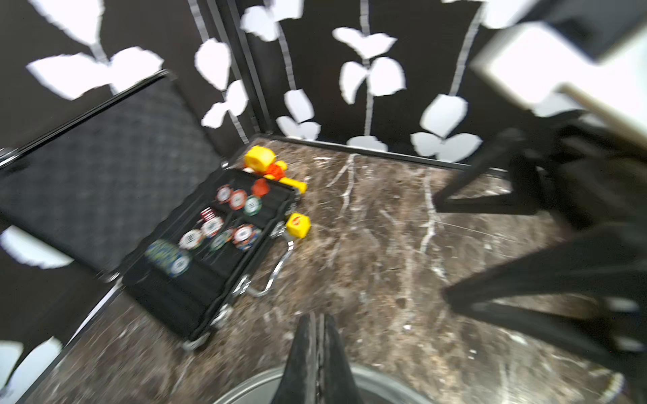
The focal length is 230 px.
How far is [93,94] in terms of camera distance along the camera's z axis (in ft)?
1.152

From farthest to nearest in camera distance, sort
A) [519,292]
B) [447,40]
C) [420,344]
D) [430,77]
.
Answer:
[430,77]
[447,40]
[420,344]
[519,292]

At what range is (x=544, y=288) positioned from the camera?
0.090m

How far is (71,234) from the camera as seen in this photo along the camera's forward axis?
1.083 feet

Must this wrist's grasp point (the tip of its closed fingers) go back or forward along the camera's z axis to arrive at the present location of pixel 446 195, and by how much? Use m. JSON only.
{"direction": "forward", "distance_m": 0.093}

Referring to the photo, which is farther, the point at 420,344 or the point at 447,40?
the point at 447,40

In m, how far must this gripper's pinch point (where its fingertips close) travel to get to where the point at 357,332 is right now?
0.261

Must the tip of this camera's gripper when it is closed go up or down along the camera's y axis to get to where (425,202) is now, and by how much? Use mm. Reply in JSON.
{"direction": "up", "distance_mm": 39}

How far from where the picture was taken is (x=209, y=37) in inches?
19.87

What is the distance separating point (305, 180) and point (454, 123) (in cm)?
34.5

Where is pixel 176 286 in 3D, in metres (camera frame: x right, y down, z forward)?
(-0.233, 0.140, 0.372)

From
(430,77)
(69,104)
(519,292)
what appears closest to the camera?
(519,292)

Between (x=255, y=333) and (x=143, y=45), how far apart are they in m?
0.490

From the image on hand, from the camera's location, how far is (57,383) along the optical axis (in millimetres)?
325

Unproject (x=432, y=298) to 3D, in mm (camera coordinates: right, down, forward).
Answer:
(167, 140, 330)

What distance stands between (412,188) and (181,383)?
47.7cm

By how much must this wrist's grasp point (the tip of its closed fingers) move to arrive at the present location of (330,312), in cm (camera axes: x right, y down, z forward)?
(1.8, 11.2, 24.1)

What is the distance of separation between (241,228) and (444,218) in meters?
0.369

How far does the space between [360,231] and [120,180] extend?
412 mm

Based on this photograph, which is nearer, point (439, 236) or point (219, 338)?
point (219, 338)

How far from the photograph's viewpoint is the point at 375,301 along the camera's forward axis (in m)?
0.338

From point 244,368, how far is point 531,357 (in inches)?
14.18

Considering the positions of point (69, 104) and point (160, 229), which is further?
point (160, 229)

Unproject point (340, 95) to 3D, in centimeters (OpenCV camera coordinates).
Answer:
(5.4, -23.0, 55.2)

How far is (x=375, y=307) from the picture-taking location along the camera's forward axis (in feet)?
1.092

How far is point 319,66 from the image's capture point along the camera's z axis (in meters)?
0.523

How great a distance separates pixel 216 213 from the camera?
0.467 metres
